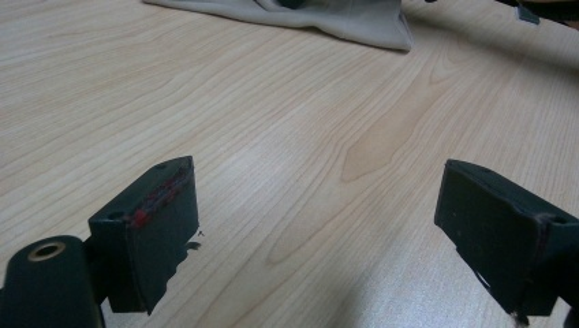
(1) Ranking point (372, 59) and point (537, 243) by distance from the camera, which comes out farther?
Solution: point (372, 59)
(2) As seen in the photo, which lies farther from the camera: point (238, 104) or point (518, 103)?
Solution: point (518, 103)
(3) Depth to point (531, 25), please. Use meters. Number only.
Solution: 0.324
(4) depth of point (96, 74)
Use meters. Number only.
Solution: 0.190
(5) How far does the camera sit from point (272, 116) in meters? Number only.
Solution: 0.183
